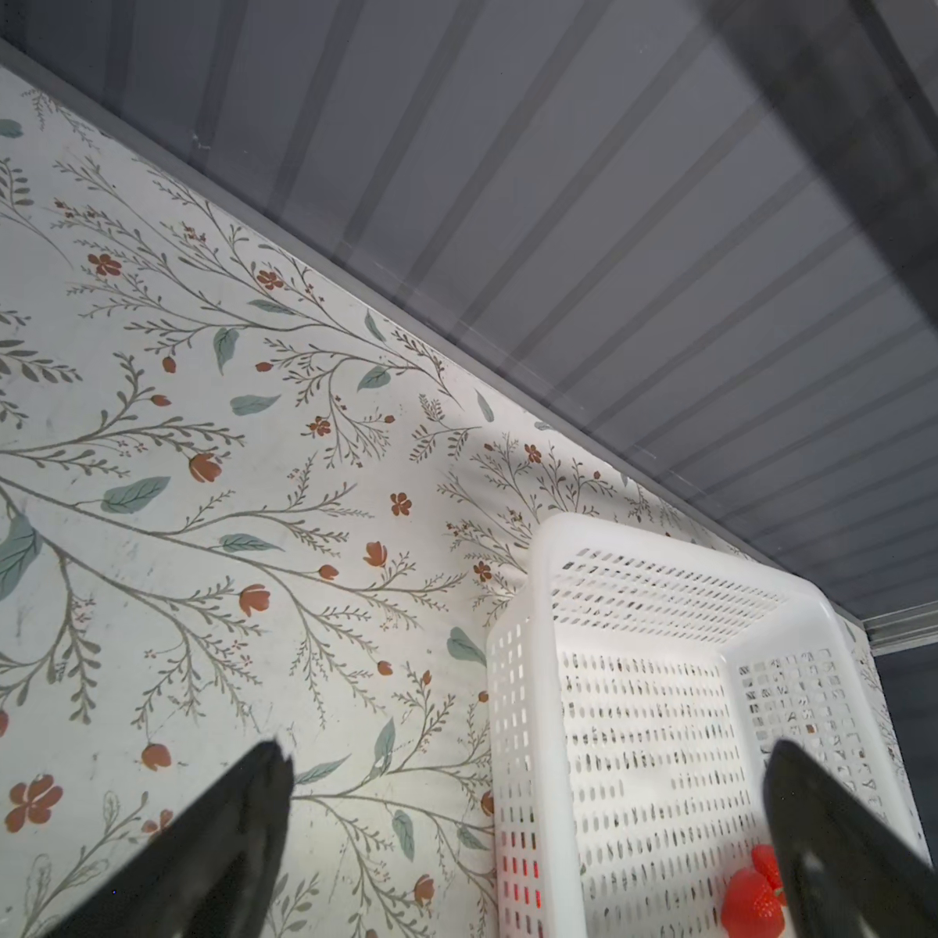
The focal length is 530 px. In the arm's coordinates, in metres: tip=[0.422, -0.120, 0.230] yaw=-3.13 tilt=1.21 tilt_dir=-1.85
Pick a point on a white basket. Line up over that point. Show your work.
White basket: pixel (667, 656)
Where the gripper would land: (230, 839)
Gap right in the image ~ 0.314 m
Gap up in the image ~ 0.136 m
Image right, in the arm's axes = (cos(yaw), sin(yaw)) = (cos(-3.13), sin(-3.13)) = (-1.000, -0.012)
Image up, in the arm's axes = (-sin(yaw), cos(yaw)) = (0.012, -1.000)
Move = gap right * image right + gap up * image up = 0.314 * (-1.000, -0.012) + 0.136 * (0.012, -1.000) = (-0.312, -0.140) m
Goal = tip + move = (0.422, -0.120) + (-0.312, -0.140) = (0.110, -0.260) m
Distance to move = sqrt((-0.312)**2 + (-0.140)**2) = 0.342 m
Lined up already (within 0.02 m)? 0.342 >= 0.02, so no
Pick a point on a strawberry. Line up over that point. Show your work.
Strawberry: pixel (750, 907)
Where the gripper would land: (230, 839)
Gap right in the image ~ 0.336 m
Gap up in the image ~ -0.026 m
Image right, in the arm's axes = (cos(yaw), sin(yaw)) = (cos(-3.13), sin(-3.13)) = (-1.000, -0.012)
Image up, in the arm's axes = (-sin(yaw), cos(yaw)) = (0.012, -1.000)
Move = gap right * image right + gap up * image up = 0.336 * (-1.000, -0.012) + (-0.026) * (0.012, -1.000) = (-0.336, 0.022) m
Goal = tip + move = (0.422, -0.120) + (-0.336, 0.022) = (0.086, -0.098) m
Distance to move = sqrt((-0.336)**2 + 0.022**2) = 0.337 m
Lined up already (within 0.02 m)? 0.337 >= 0.02, so no
